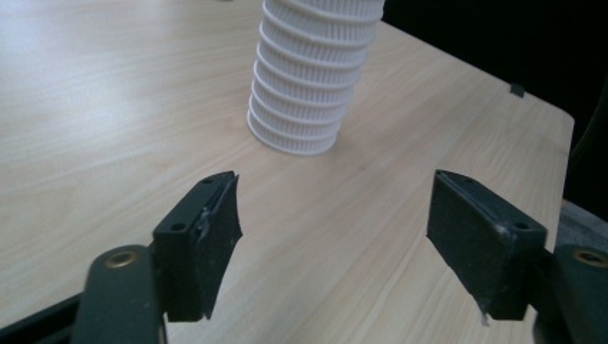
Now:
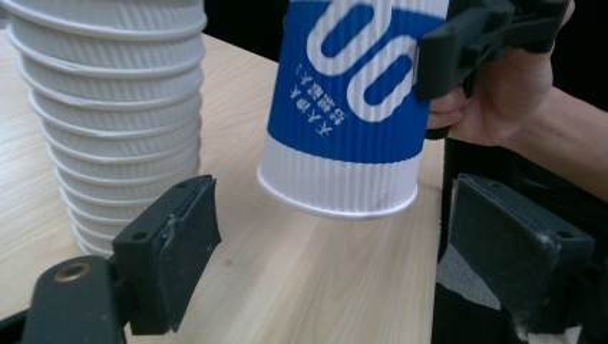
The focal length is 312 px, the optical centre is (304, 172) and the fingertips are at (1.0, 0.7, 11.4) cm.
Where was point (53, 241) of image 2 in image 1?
[231, 121]
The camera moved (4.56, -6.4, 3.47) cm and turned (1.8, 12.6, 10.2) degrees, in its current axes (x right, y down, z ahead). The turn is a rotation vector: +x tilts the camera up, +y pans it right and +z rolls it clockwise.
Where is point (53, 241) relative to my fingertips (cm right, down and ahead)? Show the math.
Same point in image 1: (231, 121)
Lens distortion: small
Without the rotation = (231, 121) rotated by (-1.8, -12.6, -10.2) degrees = (146, 148)
Shift in x = 146 - 53 = 93 px
Pixels from centre = 146 - 304 = -158 px
Depth = (focal length * move right - pixels from centre * move ahead) / shift = (312 * 4.56 - (-158) * 3.47) / 93 = (1422.72 - (-548.26)) / 93 = 1970.98 / 93 = 21.2 cm
Right of the camera ≈ -17.2 cm
Down from the camera ≈ 4.8 cm
From the fingertips = (right, down, depth) - fingertips = (-17.2, 4.8, 21.2) - (1.0, 0.7, 11.4) = (-18.2, 4.1, 9.8) cm
Between the fingers? no
